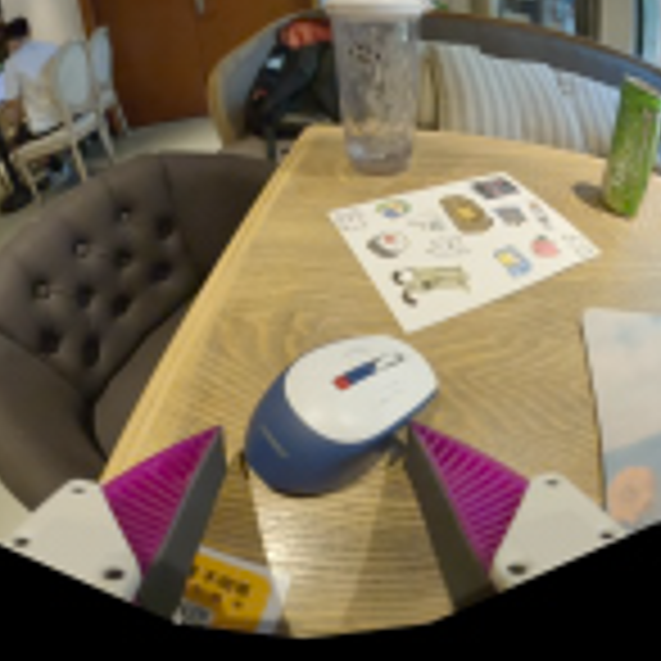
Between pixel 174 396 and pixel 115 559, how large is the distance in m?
0.18

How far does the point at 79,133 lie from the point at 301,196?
2330 millimetres

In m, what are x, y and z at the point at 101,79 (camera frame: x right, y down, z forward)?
(-1.688, -1.815, 2.119)

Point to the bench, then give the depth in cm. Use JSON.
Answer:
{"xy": [296, 282], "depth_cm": 30.0}

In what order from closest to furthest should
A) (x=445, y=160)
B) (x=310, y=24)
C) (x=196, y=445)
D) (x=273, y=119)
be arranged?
(x=196, y=445) → (x=445, y=160) → (x=273, y=119) → (x=310, y=24)

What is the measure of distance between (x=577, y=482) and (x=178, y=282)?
2.196 ft

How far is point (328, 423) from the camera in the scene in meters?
0.18

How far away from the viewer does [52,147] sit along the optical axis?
1.77 m

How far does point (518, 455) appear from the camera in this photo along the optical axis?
7.79 inches

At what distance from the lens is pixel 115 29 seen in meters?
2.15

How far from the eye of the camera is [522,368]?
0.23 m

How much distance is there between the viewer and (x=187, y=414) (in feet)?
0.76

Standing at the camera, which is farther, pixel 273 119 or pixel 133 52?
pixel 133 52

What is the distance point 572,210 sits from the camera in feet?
1.13

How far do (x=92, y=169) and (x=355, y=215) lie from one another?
273.4 cm

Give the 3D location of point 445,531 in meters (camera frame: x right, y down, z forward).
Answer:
(0.034, 0.060, 0.102)

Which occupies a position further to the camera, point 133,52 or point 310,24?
point 133,52

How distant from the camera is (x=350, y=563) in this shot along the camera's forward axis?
0.17 meters
